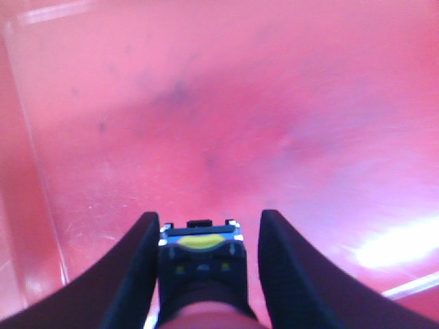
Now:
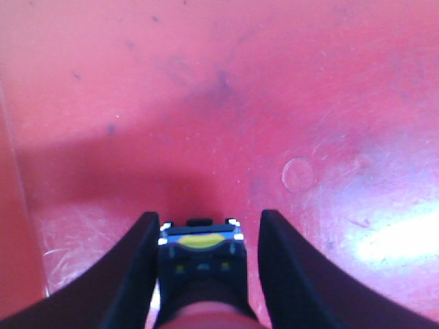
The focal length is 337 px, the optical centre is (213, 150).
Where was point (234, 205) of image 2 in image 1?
[195, 176]
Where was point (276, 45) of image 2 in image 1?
[217, 61]
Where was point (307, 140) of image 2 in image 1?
[244, 127]
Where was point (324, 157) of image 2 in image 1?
[258, 138]
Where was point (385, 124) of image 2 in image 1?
[300, 112]
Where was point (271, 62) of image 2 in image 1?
[214, 73]
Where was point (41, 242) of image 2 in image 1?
[54, 211]
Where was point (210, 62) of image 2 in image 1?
[170, 75]
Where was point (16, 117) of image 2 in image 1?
[32, 122]
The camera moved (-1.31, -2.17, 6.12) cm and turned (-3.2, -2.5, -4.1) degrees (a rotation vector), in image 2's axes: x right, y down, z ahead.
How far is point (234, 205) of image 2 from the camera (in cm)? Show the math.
In image 1: (195, 176)
Lens distortion: small
Corrected for the turn = (195, 176) rotated by (3.2, 2.5, 4.1) degrees = (209, 156)
Disparity in y = 156 − 205 = -49 px
Pixels from centre = 156 − 150 = 6 px
Depth = (focal length × move down − pixels from centre × move ahead) ÷ disparity = (337 × (-2.17) − 6 × 6.12) ÷ (-49) = (-731.29 − 36.72) ÷ (-49) = -768.01 ÷ (-49) = 15.7 cm
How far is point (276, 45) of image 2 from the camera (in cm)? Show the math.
In image 1: (217, 61)
Lens distortion: small
Corrected for the turn = (217, 61) rotated by (3.2, 2.5, 4.1) degrees = (239, 41)
Disparity in x = 239 − 276 = -37 px
Pixels from centre = 239 − 213 = 26 px
Depth = (focal length × move right − pixels from centre × move ahead) ÷ disparity = (337 × (-1.31) − 26 × 6.12) ÷ (-37) = (-441.47 − 159.12) ÷ (-37) = -600.59 ÷ (-37) = 16.2 cm
